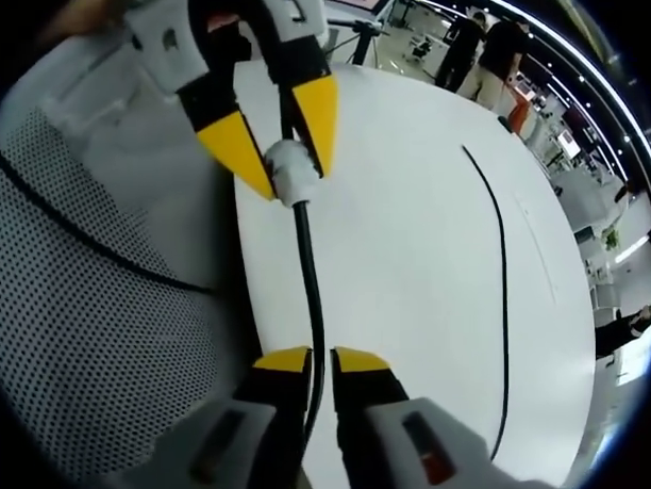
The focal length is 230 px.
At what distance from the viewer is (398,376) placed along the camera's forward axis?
0.179 m

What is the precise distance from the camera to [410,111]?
15.43 inches

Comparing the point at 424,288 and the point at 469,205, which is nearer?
the point at 424,288

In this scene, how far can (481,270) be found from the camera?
25.6cm

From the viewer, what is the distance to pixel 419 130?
0.363 metres

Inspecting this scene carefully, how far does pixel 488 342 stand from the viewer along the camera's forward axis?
8.39 inches

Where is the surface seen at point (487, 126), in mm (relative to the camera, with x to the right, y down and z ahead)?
(552, -407, 539)

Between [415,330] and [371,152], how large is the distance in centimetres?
23.7

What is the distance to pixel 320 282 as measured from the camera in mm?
203

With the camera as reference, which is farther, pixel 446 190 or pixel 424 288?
pixel 446 190

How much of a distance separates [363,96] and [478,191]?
0.283 metres

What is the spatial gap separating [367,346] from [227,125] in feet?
0.644

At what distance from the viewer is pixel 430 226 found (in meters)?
0.263

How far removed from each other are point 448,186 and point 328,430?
1.169 ft

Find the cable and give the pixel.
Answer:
(309,269)

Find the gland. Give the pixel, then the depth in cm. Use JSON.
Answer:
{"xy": [291, 167], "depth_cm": 10.0}

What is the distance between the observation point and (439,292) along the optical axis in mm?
227

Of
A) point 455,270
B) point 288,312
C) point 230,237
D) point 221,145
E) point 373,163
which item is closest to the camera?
point 221,145

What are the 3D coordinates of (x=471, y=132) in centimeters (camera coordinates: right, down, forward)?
(38.8, -30.0, 45.1)
